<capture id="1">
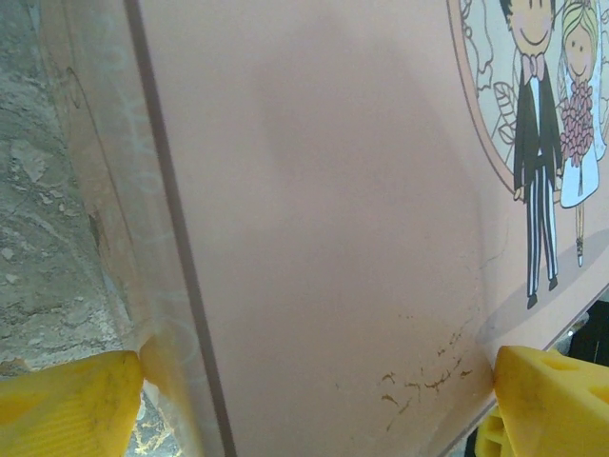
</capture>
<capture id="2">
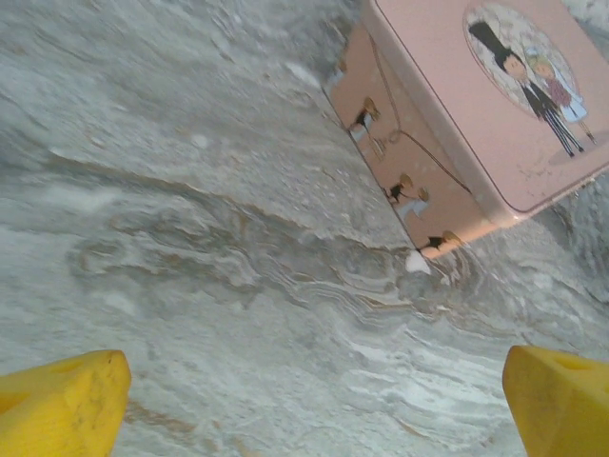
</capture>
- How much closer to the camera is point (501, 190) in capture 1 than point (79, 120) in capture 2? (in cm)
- 12.8 centimeters
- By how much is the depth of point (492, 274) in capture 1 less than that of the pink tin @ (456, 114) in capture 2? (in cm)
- 13.2 centimeters
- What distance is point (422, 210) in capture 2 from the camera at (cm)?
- 26.6 centimeters
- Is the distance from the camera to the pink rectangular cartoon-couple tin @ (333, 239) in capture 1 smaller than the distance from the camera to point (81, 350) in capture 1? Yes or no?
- Yes
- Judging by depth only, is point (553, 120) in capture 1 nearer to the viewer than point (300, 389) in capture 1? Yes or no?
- No
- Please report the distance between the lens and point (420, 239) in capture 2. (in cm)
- 27.7 centimeters
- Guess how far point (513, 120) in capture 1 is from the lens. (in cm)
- 9.6 centimeters
